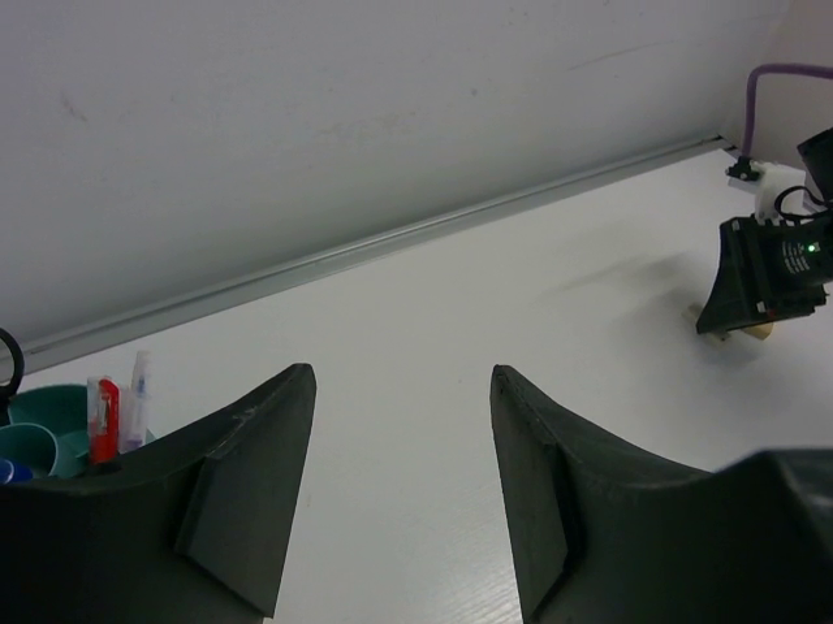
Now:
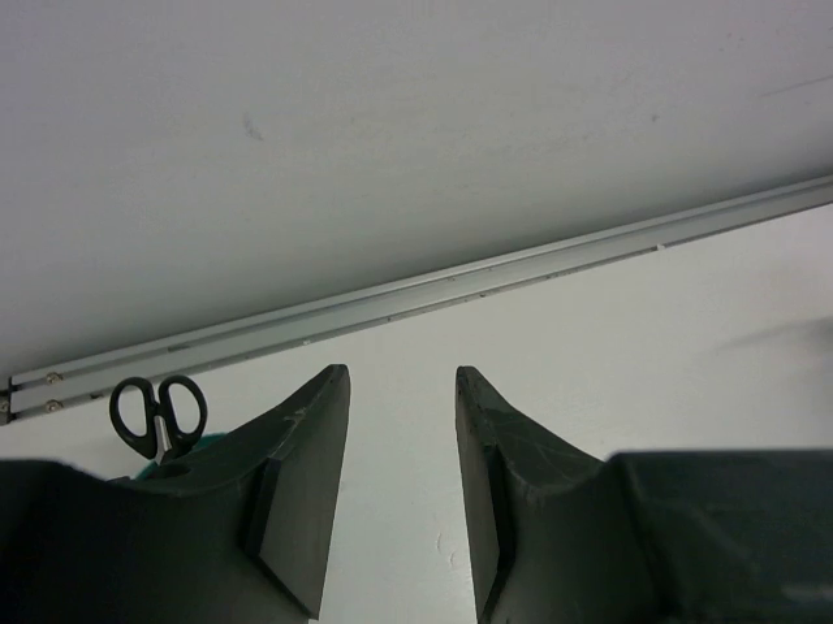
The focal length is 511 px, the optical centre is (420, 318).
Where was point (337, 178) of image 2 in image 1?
[175, 160]
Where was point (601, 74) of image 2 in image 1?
[404, 49]
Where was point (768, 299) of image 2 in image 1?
[614, 244]
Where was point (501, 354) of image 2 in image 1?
[362, 315]
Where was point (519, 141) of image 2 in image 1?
[348, 117]
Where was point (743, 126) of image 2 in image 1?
[564, 99]
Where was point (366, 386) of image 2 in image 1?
[228, 358]
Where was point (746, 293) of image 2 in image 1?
[594, 241]
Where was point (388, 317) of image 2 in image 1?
[255, 300]
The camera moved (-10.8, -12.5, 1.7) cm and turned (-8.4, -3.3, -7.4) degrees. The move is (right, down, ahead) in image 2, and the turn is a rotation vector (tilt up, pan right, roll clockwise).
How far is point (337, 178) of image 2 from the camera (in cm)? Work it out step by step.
Same point in image 1: (175, 160)
Lens distortion: small
Corrected for the turn = (175, 160) rotated by (8.4, 3.3, 7.4) degrees = (224, 48)
Shift in y = 48 − 178 = -130 px
Pixels from centre = 48 − 318 = -270 px
Depth = (focal length × move down − pixels from centre × move ahead) ÷ shift = (511 × (-12.5) − (-270) × 1.7) ÷ (-130) = (-6387.5 − (-459)) ÷ (-130) = -5928.5 ÷ (-130) = 45.6 cm
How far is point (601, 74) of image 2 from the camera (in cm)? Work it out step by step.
Same point in image 1: (404, 49)
Lens distortion: small
Corrected for the turn = (404, 49) rotated by (8.4, 3.3, 7.4) degrees = (477, -54)
Shift in y = -54 − 74 = -128 px
Pixels from centre = -54 − 318 = -372 px
Depth = (focal length × move down − pixels from centre × move ahead) ÷ shift = (511 × (-12.5) − (-372) × 1.7) ÷ (-128) = (-6387.5 − (-632.4)) ÷ (-128) = -5755.1 ÷ (-128) = 45.0 cm
